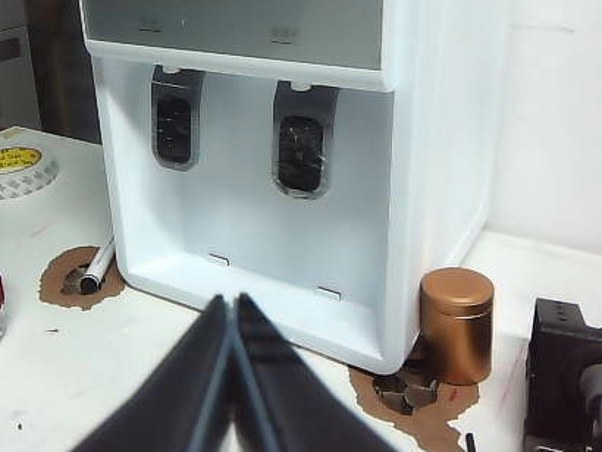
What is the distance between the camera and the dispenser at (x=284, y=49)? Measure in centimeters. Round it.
40 cm
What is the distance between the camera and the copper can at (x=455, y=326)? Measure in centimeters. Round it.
44 cm
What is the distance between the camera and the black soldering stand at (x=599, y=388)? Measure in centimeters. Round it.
34 cm
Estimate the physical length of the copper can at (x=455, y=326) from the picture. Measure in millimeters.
77 mm
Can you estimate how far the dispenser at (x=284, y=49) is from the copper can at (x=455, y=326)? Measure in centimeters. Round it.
22 cm
